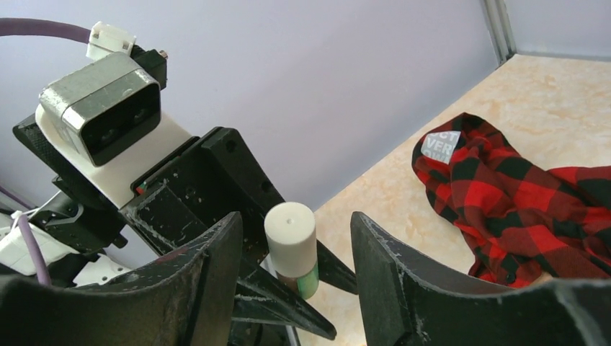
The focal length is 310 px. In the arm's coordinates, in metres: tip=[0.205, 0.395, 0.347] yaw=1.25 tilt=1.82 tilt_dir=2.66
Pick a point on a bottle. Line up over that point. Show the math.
Bottle: pixel (289, 223)
Spot straight below the gripper: (297, 218)
Offset right in the picture ≈ 0.000 m
Offset up in the picture ≈ -0.009 m
Picture right, in the arm's axes = (cos(yaw), sin(yaw)) = (cos(1.25), sin(1.25)) = (0.315, 0.949)
Picture up, in the arm's axes = (-sin(yaw), cos(yaw)) = (-0.949, 0.315)
Move = offset right · picture right + offset up · picture up = 0.000 · (0.315, 0.949) + (-0.009) · (-0.949, 0.315) = (0.009, -0.003) m
Target = tip + move = (0.205, 0.395) + (0.009, -0.003) = (0.214, 0.392) m
Length of the move = √(0.009² + (-0.003)²) = 0.009 m
Already lined up (within 0.02 m)? 0.009 < 0.02, so yes
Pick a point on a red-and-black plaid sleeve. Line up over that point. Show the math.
Red-and-black plaid sleeve: pixel (529, 213)
Spot straight below the gripper: (297, 218)
Offset right in the picture ≈ 0.151 m
Offset up in the picture ≈ 0.149 m
Picture right, in the arm's axes = (cos(yaw), sin(yaw)) = (cos(1.25), sin(1.25)) = (0.315, 0.949)
Picture up, in the arm's axes = (-sin(yaw), cos(yaw)) = (-0.949, 0.315)
Move = offset right · picture right + offset up · picture up = 0.151 · (0.315, 0.949) + 0.149 · (-0.949, 0.315) = (-0.094, 0.190) m
Target = tip + move = (0.205, 0.395) + (-0.094, 0.190) = (0.111, 0.585) m
Length of the move = √((-0.094)² + 0.190²) = 0.212 m
Already lined up (within 0.02 m)? 0.212 ≥ 0.02, so no
